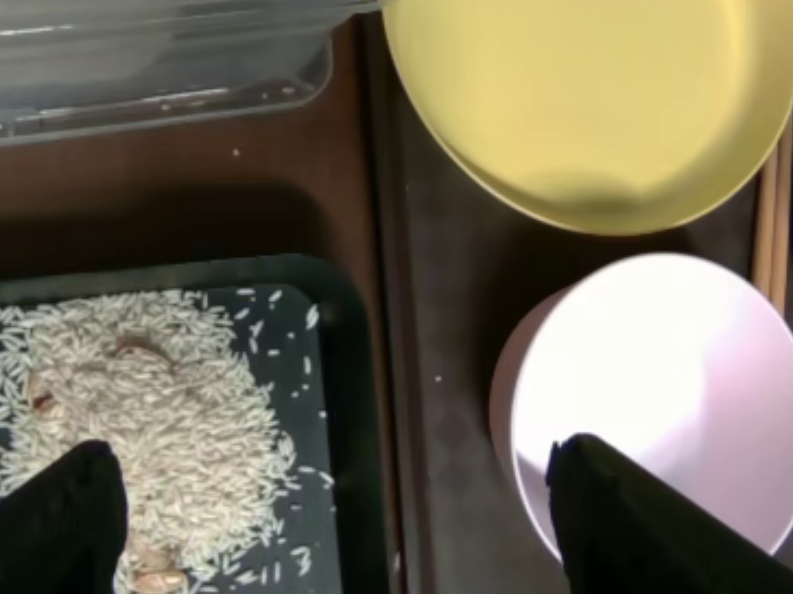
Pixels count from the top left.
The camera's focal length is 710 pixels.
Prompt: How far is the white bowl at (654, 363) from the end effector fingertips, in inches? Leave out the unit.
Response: 9.3

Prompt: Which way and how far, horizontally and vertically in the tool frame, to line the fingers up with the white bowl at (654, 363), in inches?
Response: right by 5.2; down by 4.2

